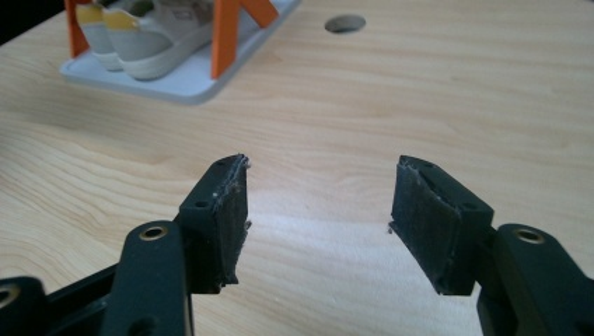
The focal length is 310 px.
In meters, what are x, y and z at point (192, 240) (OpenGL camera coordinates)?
(-0.024, -0.017, -0.070)

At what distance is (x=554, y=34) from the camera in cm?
29.1

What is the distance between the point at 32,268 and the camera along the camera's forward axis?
0.694ft

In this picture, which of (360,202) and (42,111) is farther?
(42,111)

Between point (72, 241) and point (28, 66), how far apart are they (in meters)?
0.359

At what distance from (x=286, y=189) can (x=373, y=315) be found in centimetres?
9.9

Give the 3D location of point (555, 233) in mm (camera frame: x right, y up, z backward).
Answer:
(148, -37, -173)

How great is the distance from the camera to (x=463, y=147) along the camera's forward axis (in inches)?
8.68

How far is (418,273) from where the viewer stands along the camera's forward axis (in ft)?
0.559

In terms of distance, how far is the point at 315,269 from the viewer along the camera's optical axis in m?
0.181

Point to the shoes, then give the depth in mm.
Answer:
(139, 35), 298 mm

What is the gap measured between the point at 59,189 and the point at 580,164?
0.394m

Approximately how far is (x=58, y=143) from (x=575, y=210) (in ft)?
1.389

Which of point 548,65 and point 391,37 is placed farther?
point 391,37

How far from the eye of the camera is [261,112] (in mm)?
281

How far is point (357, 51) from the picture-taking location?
32.3 cm

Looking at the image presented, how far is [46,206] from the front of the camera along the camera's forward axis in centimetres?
24.8

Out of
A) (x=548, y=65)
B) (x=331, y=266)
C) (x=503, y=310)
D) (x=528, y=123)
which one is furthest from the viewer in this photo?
(x=548, y=65)
